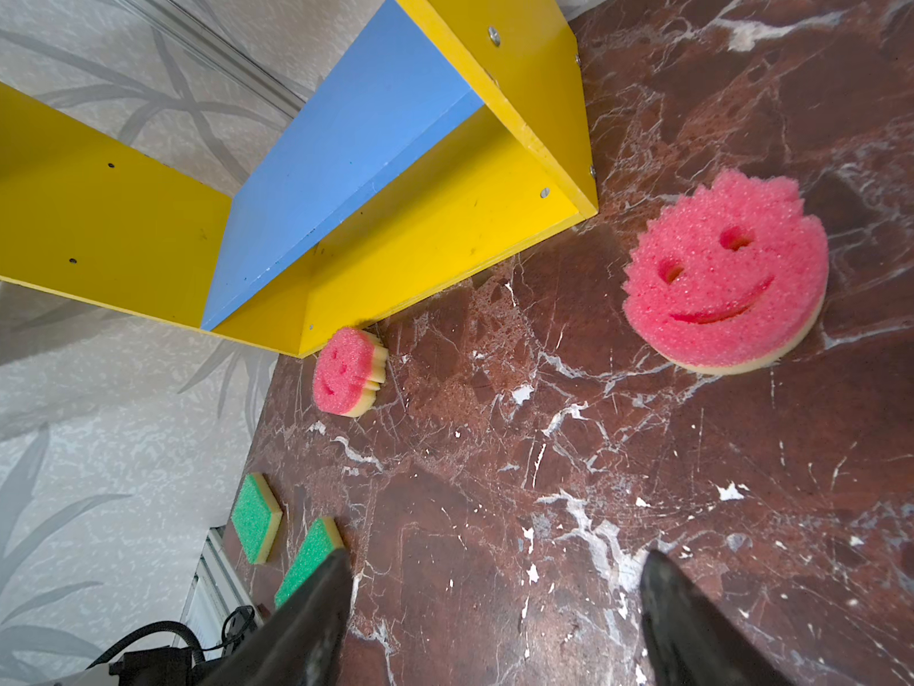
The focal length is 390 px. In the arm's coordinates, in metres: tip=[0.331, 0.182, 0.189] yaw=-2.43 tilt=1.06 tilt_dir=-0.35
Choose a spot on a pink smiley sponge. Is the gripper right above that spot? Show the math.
Pink smiley sponge: pixel (722, 279)
Going straight down, the gripper lands at: (691, 537)
Error right in the picture ≈ 0.049 m
Error up in the picture ≈ 0.121 m
Picture right, in the arm's axes = (cos(yaw), sin(yaw)) = (cos(-2.43), sin(-2.43)) = (-0.757, -0.653)
Picture up, in the arm's axes = (-sin(yaw), cos(yaw)) = (0.653, -0.757)
Move = error right · picture right + error up · picture up = 0.049 · (-0.757, -0.653) + 0.121 · (0.653, -0.757) = (0.042, -0.124) m
Goal = tip + move = (0.331, 0.182) + (0.042, -0.124) = (0.373, 0.058) m
Distance to move = √(0.042² + (-0.124)²) = 0.131 m
Lined up (within 0.02 m)? 0.131 ≥ 0.02, so no
